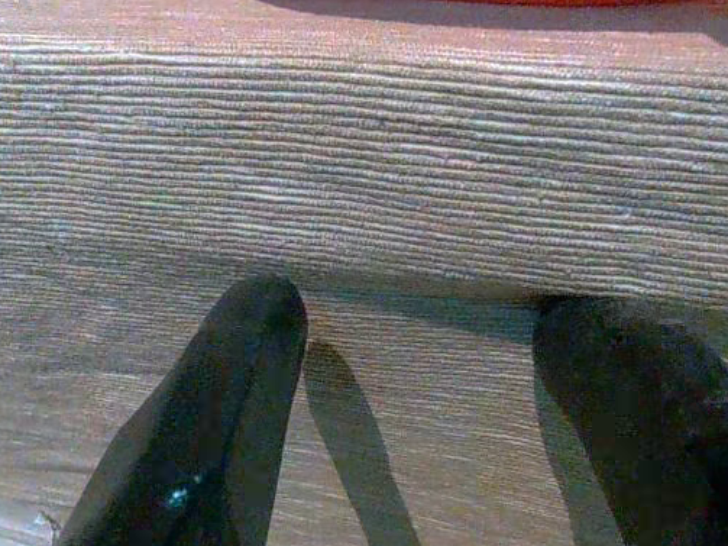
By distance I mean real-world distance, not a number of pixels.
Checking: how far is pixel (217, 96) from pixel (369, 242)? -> 3.3 cm
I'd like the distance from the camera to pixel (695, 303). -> 8.7 cm
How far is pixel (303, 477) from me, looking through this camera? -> 14.5 cm
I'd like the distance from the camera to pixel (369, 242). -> 9.7 cm
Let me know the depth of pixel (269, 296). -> 9.1 cm
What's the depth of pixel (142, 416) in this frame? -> 6.9 cm
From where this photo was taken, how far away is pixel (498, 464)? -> 12.3 cm
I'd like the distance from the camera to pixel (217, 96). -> 9.0 cm
